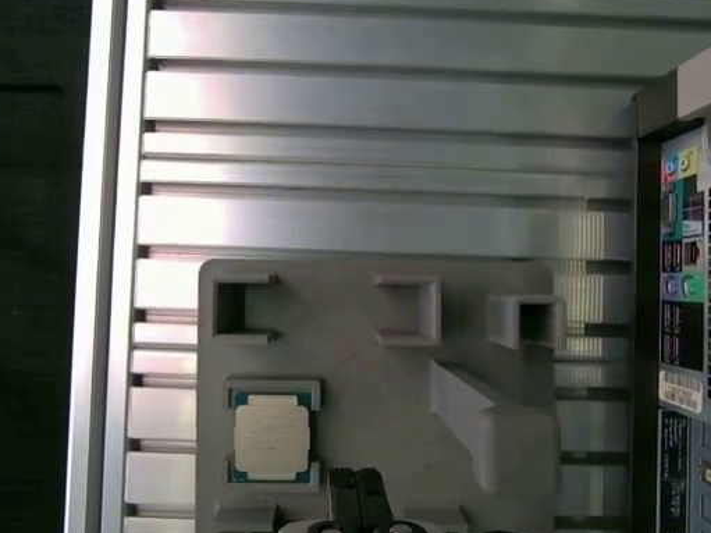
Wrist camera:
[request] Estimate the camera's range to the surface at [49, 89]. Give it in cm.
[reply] about 118.0 centimetres
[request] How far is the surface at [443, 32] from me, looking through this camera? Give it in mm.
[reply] about 350 millimetres
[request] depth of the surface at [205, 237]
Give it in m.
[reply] about 0.340 metres
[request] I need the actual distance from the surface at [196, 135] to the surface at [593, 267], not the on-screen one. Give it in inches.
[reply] about 10.4 inches
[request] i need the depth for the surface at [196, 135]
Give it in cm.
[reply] about 34.2 centimetres
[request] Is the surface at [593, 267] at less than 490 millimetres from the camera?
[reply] yes
